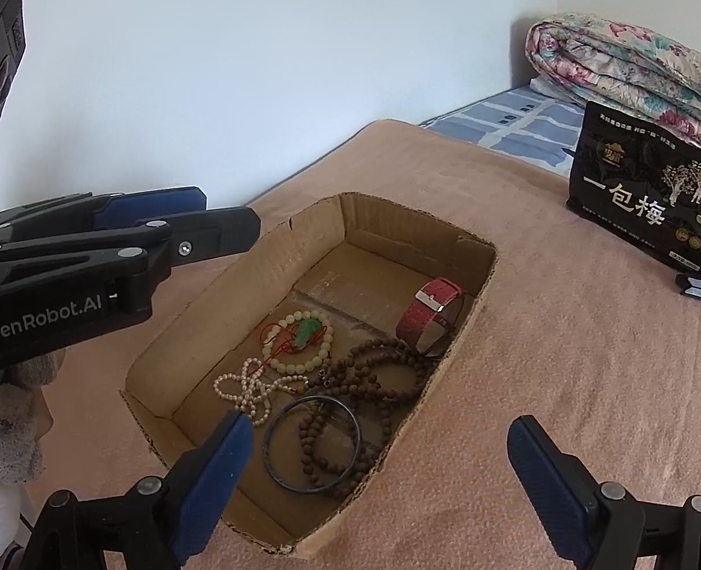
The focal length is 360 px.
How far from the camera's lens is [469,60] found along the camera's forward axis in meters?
0.695

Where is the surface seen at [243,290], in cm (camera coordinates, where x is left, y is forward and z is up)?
(8.8, 28.5, -0.4)

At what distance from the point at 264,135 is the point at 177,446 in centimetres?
39.4

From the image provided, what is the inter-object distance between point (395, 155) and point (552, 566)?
1.711 feet

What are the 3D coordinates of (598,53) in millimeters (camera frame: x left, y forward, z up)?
(-653, 637, 662)

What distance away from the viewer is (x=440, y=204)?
409 mm

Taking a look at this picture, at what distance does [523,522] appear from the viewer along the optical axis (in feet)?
0.543

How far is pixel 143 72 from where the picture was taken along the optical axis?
11.22 inches

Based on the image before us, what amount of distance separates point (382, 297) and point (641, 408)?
24.5cm

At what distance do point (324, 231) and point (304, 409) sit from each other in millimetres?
171

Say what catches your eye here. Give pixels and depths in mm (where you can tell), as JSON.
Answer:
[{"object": "white pearl string", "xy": [248, 388]}, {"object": "dark bangle", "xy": [282, 462]}, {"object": "open cardboard box", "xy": [316, 227], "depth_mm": 330}, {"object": "folded floral quilt", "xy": [639, 71]}, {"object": "green pendant", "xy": [304, 339], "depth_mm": 283}, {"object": "black snack bag", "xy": [663, 204], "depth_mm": 277}]

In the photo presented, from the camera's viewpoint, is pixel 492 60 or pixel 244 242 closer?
pixel 244 242

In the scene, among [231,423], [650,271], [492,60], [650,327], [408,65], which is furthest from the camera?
[492,60]

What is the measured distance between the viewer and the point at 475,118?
0.680 meters

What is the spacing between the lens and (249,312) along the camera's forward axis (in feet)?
0.965

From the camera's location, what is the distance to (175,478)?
7.2 cm

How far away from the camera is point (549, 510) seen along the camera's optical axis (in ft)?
0.221

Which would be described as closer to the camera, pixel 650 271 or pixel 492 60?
pixel 650 271
